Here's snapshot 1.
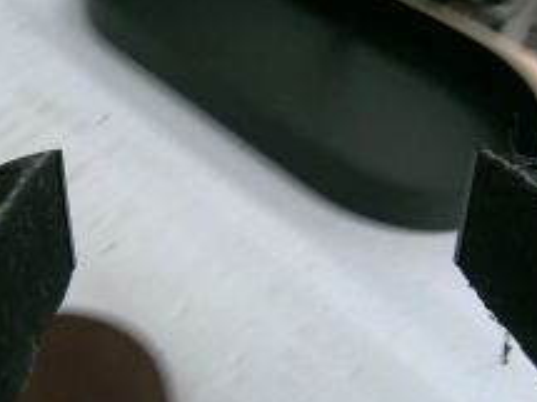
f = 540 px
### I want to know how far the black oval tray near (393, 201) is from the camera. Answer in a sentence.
I'd say 24.6 cm.

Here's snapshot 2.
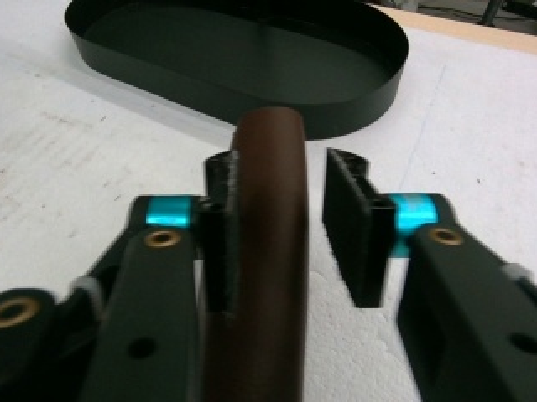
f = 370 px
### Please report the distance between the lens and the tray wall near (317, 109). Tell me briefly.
Maybe 22.6 cm.

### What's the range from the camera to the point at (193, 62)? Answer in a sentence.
That's 30.6 cm.

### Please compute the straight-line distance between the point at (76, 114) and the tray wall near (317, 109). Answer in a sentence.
I get 17.8 cm.

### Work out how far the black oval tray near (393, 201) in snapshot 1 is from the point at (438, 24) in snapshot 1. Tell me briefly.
15.2 cm

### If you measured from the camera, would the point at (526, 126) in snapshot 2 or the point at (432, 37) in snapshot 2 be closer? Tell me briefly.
Looks like the point at (526, 126) in snapshot 2.

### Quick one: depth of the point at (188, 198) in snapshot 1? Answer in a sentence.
The point at (188, 198) in snapshot 1 sits about 24.7 cm away.

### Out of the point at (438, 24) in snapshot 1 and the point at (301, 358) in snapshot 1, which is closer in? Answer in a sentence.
The point at (301, 358) in snapshot 1 is nearer.

